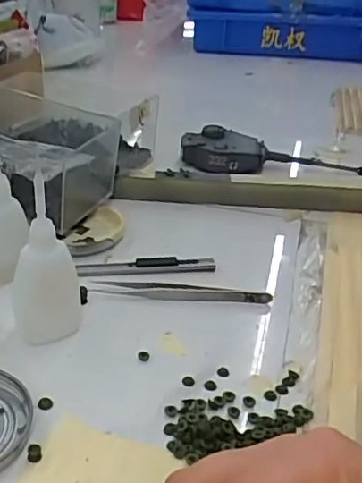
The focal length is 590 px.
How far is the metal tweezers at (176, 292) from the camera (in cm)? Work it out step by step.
Opposite edges: (86, 285), (272, 298)
Actual size across the line of sight ≈ 13.5 cm
Size in the image = sqrt((272 - 86)^2 + (298 - 285)^2) = 186 px
Depth = focal length * actual size / size in the image = 590 * 13.5 / 186 = 42.8 cm
